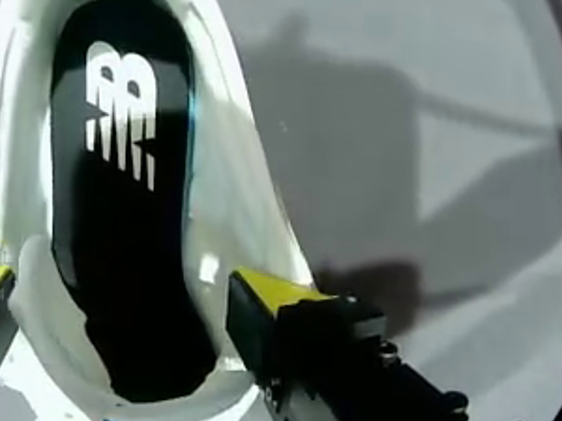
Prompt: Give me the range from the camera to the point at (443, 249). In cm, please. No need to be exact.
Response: The point at (443, 249) sits about 27 cm away.

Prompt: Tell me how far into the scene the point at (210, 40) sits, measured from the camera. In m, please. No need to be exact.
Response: Approximately 0.10 m.

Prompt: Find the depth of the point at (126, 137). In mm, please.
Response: Estimated at 147 mm.

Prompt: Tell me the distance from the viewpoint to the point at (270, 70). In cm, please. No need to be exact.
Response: The camera is 20 cm from the point at (270, 70).

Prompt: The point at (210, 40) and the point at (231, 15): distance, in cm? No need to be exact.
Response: Close to 11 cm.

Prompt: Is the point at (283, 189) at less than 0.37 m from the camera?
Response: yep

